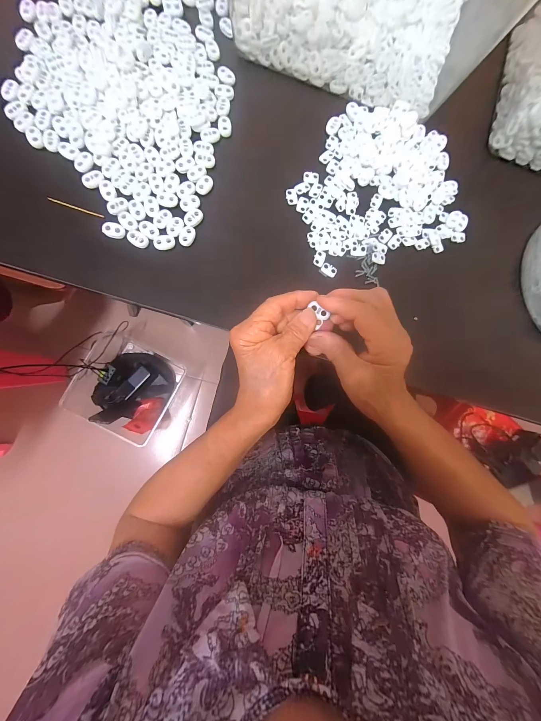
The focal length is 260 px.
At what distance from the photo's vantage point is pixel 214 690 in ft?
0.46

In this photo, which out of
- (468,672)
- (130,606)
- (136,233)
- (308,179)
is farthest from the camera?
(308,179)

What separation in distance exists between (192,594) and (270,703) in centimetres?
9.3

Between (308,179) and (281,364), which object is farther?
(308,179)

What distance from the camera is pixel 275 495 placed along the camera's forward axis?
274mm

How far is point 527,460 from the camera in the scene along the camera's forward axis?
1.983 feet

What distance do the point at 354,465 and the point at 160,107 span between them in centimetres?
48.5

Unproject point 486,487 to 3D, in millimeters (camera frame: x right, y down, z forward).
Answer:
(221, 130, 267)

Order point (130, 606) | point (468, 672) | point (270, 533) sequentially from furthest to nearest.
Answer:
point (270, 533)
point (130, 606)
point (468, 672)

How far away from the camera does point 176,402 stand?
1.01 meters

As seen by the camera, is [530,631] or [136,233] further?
[136,233]

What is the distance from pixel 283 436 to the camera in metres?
0.39

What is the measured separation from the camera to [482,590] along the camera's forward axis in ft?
0.67

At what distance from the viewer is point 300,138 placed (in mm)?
316

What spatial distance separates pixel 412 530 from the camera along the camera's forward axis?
0.24 m

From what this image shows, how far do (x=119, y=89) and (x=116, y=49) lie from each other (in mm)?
50

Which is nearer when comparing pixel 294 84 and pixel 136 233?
pixel 136 233

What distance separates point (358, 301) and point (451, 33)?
1.338 feet

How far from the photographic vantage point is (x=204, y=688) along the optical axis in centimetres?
14.1

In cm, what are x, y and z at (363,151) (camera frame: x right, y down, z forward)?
(11.3, -25.3, 31.7)

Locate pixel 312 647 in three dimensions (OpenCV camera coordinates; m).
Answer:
(0.025, 0.172, 0.156)

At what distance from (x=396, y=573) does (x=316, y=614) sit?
0.234ft

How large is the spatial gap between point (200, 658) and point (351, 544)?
13.4 centimetres
